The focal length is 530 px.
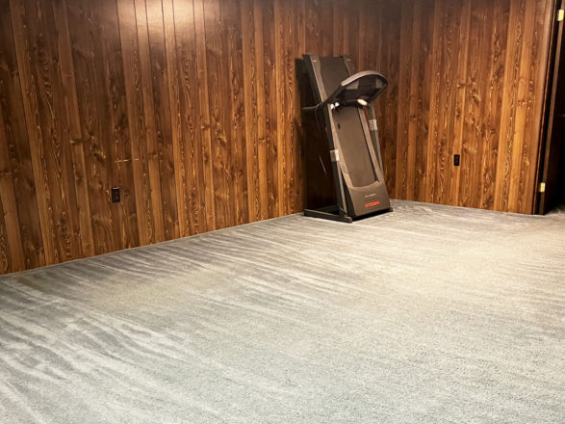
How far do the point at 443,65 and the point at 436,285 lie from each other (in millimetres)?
2663

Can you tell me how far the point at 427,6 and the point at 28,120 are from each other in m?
3.53

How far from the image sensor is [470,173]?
4.81m

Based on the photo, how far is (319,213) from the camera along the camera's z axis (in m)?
4.56

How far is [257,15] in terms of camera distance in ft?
13.6

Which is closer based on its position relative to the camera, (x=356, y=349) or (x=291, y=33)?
(x=356, y=349)

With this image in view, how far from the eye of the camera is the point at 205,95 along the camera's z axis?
3.94 meters

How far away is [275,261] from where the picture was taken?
3.37m

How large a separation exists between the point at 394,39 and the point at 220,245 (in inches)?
108

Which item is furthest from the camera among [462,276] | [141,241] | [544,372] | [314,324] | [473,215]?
[473,215]

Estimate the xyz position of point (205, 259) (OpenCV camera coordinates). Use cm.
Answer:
(-50, 31, 345)

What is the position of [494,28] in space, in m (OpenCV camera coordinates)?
(1.80, -1.56, 4.43)

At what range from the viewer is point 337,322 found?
2.43 metres

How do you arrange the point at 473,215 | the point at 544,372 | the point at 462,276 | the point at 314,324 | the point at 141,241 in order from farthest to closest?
1. the point at 473,215
2. the point at 141,241
3. the point at 462,276
4. the point at 314,324
5. the point at 544,372

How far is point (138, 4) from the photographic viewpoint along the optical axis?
347 cm

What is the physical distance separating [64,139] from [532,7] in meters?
3.70

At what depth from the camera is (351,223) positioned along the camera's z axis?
14.2 feet

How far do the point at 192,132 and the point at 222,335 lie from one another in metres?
1.98

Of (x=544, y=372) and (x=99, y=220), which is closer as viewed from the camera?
(x=544, y=372)

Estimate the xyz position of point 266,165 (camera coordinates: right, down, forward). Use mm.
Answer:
(-138, -396, 4468)

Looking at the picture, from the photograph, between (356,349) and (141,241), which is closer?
(356,349)

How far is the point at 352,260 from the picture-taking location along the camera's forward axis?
3.34m

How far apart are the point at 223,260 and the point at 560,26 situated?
323cm
